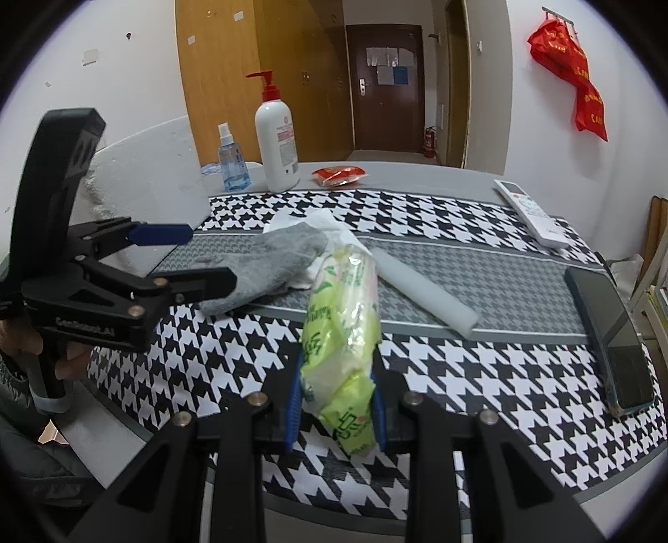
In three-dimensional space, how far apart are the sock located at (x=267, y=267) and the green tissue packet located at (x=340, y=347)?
11.6 centimeters.
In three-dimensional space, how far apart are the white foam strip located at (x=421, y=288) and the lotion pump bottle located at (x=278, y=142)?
29.0 centimeters.
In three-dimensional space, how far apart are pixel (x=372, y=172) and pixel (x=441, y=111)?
301.2 centimeters.
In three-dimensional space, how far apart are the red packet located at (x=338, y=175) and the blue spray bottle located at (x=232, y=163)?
19.5 centimeters.
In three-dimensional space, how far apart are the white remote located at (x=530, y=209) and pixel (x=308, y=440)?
35.9 centimeters.
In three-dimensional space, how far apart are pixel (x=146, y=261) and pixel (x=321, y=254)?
21.2 centimeters.
